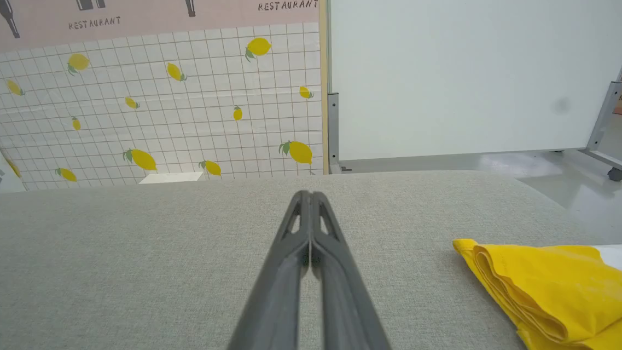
Which is closer to where the photo was taken from, the spot at pixel x=349, y=4 or the spot at pixel x=365, y=115?

the spot at pixel x=349, y=4

how much farther is the spot at pixel x=345, y=120 compared to the spot at pixel x=162, y=120
Answer in cm.

18.3 centimeters

Is distance camera to the spot at pixel x=66, y=113 smaller than 170 centimeters? Answer yes or no.

yes

Distance of the spot at pixel x=345, y=120 relative to the spot at pixel x=162, y=120 in cm?

66.6 centimeters

I'd like the distance from the camera to the spot at pixel x=544, y=113. Answer in cm.

107.6 centimeters

How far is the spot at pixel x=173, y=149 to the spot at pixel x=349, y=4 in cm?

78.6 centimeters

